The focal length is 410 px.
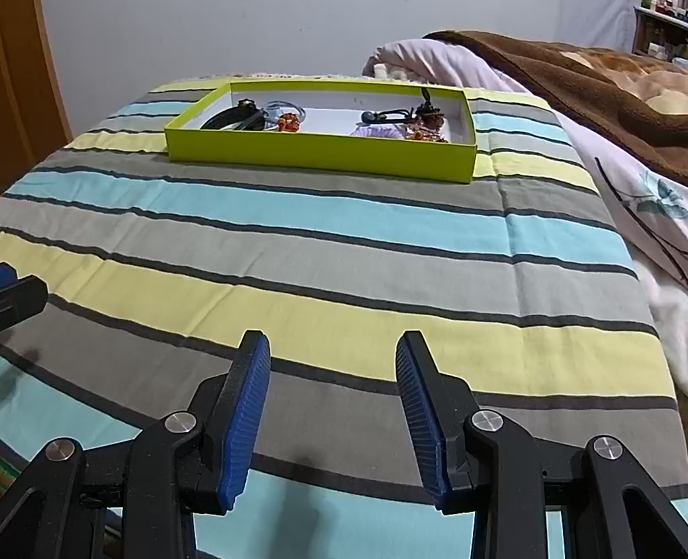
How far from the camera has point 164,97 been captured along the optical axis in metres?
0.517

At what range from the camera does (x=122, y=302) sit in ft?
0.742

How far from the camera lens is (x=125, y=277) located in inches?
9.56

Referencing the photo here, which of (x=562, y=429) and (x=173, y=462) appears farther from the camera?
(x=562, y=429)

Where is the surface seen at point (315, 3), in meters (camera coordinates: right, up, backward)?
(-0.092, 0.942, -1.186)

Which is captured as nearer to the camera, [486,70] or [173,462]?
[173,462]

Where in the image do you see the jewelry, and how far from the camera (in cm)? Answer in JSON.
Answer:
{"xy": [275, 119], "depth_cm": 39.0}

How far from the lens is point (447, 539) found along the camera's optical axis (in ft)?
0.437

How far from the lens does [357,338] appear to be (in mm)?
210

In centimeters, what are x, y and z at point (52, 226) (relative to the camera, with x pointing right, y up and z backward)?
(-24.7, 3.9, -28.5)

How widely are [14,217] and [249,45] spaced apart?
46.71 inches

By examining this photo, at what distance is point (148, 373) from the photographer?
18.9 cm

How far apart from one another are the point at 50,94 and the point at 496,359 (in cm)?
118.6

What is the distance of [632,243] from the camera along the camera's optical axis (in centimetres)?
41.7

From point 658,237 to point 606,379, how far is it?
12.72 inches

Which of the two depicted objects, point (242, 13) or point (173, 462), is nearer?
point (173, 462)

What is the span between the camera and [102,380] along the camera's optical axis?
0.183 metres

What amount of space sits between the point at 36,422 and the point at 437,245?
259 millimetres
